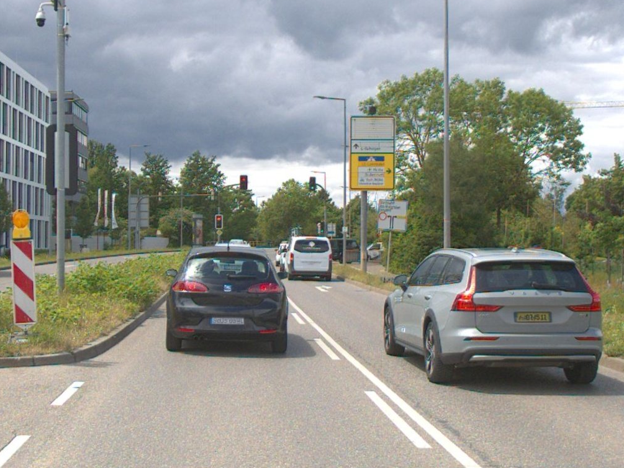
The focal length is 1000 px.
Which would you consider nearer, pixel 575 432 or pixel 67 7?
pixel 575 432

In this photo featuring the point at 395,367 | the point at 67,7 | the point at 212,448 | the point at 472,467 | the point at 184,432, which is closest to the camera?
the point at 472,467

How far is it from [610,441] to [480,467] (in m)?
1.53

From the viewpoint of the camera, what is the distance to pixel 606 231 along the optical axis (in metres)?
43.6

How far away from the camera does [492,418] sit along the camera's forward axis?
29.8ft

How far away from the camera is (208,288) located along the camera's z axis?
13.4 metres

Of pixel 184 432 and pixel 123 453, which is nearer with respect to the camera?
pixel 123 453

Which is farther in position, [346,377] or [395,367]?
[395,367]

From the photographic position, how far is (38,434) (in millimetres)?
7846

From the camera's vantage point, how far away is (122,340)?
1501 cm

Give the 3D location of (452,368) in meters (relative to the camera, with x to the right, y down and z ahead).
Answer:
(1.53, 1.40, 11.03)

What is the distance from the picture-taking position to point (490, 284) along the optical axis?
35.1ft

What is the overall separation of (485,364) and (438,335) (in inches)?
29.6

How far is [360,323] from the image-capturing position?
19.6 meters

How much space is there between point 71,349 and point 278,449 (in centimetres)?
551

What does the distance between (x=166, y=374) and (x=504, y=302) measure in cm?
393

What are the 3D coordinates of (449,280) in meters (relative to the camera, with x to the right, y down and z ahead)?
(1.60, 0.52, 11.81)

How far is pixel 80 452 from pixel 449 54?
22849 mm

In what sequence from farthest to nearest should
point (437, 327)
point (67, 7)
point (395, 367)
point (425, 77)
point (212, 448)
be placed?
point (425, 77), point (67, 7), point (395, 367), point (437, 327), point (212, 448)

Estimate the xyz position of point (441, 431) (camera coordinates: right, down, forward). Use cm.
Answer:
(106, 154, 827)

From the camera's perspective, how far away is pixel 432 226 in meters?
66.0

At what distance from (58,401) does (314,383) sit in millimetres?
2932

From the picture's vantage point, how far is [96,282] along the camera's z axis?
19544 millimetres
